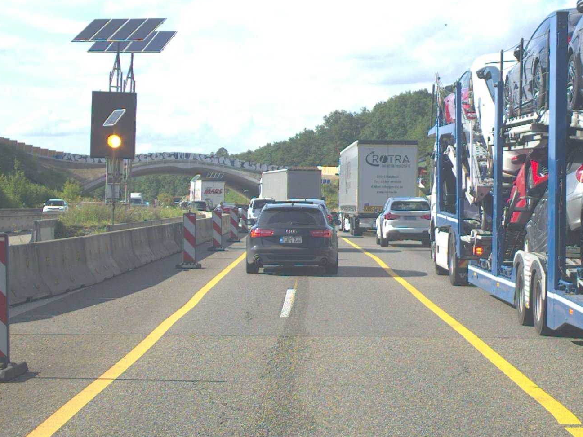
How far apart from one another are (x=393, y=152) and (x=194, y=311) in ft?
146

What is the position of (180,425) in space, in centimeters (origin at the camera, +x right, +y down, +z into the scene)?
(-74, 137, 1027)

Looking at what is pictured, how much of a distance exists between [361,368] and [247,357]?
123 cm

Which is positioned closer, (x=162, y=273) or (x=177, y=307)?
(x=177, y=307)

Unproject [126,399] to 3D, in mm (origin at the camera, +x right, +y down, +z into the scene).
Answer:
(-1247, 1352, 11653)

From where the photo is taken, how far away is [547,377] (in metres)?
13.2

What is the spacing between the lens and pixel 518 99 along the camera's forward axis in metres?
20.6

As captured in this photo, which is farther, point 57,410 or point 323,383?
point 323,383

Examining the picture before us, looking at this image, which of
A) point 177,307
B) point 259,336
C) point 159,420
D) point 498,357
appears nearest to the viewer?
point 159,420

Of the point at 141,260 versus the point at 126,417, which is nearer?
the point at 126,417

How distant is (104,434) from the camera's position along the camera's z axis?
9976 millimetres

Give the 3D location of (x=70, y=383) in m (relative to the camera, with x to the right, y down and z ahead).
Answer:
(-1.81, 1.34, 12.67)

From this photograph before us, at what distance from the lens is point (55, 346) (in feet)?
51.1

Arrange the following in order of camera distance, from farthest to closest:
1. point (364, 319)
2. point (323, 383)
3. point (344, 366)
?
point (364, 319) → point (344, 366) → point (323, 383)

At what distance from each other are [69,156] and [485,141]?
1368 centimetres

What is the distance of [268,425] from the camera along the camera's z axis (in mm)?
10383

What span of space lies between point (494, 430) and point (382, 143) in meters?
54.5

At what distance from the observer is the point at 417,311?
2068 centimetres

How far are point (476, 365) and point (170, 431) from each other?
15.0 feet

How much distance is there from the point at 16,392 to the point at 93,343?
3586 millimetres

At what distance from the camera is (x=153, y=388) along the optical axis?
1225 cm

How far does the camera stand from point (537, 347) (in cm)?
1599

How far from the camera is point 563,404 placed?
1149cm
